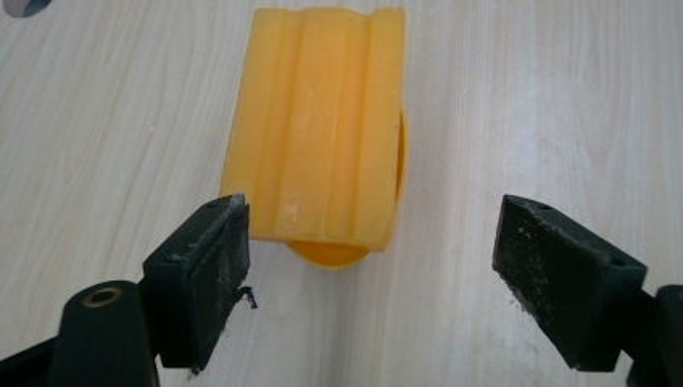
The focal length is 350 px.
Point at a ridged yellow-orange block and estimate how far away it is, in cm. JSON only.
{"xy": [311, 158], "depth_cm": 14.0}
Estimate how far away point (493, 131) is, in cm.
22.5
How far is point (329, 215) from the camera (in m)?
0.134
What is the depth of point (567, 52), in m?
0.234
